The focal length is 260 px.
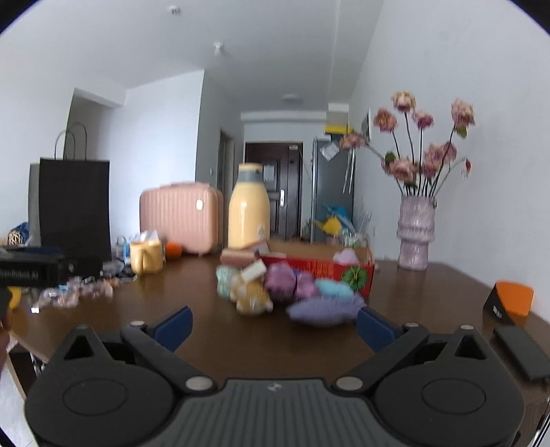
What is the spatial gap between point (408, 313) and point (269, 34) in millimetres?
2784

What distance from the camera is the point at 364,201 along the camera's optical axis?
2.597m

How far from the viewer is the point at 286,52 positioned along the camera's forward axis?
2.339 metres

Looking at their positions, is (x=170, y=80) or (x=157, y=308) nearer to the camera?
(x=157, y=308)

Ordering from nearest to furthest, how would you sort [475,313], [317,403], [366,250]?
[317,403]
[475,313]
[366,250]

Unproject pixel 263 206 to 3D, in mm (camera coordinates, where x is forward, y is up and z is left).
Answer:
(825, 128, 40)

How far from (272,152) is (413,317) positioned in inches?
197.96

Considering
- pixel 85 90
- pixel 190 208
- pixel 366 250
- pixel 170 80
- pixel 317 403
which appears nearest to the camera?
pixel 317 403

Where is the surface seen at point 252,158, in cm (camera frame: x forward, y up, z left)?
(507.2, 181.0, 49.6)

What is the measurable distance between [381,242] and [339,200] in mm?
1543

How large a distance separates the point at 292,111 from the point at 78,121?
403.6 cm

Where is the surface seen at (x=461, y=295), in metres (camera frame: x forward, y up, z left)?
(0.509, -0.122, -0.463)

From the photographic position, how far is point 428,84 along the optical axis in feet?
2.902

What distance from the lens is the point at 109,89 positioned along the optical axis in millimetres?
2565

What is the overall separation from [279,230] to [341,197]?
2090 millimetres

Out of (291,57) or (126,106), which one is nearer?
(291,57)

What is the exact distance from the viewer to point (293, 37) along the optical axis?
6.569ft

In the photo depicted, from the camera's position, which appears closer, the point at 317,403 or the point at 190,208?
the point at 317,403

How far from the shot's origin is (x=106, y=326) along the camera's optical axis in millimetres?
332

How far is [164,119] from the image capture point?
290.9cm

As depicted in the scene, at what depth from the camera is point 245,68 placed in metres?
2.769

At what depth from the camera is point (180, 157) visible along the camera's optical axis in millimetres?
2966

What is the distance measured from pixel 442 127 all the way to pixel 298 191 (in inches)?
167.44
